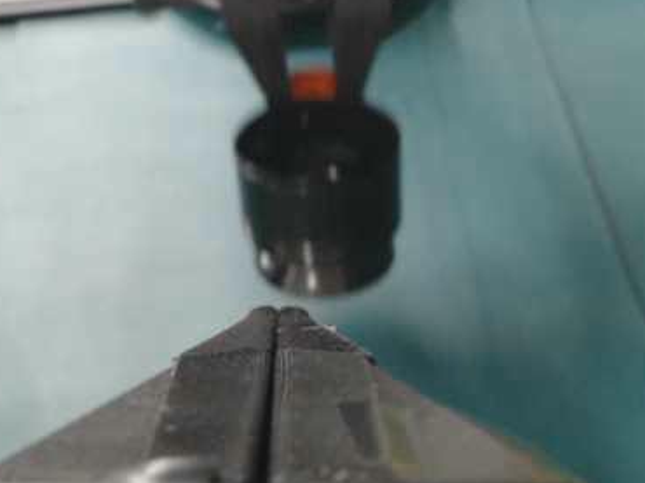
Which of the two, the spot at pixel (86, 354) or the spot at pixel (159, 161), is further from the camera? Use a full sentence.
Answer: Of the spot at pixel (86, 354) and the spot at pixel (159, 161), the one farther from the camera is the spot at pixel (159, 161).
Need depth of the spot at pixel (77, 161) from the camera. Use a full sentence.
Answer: The estimated depth of the spot at pixel (77, 161) from the camera is 25.6 inches.
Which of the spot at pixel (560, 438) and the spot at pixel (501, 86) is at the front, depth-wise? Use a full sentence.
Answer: Of the spot at pixel (560, 438) and the spot at pixel (501, 86), nearest the camera position is the spot at pixel (560, 438).
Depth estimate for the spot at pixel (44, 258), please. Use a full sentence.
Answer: In this image, the depth of the spot at pixel (44, 258) is roughly 22.7 inches.
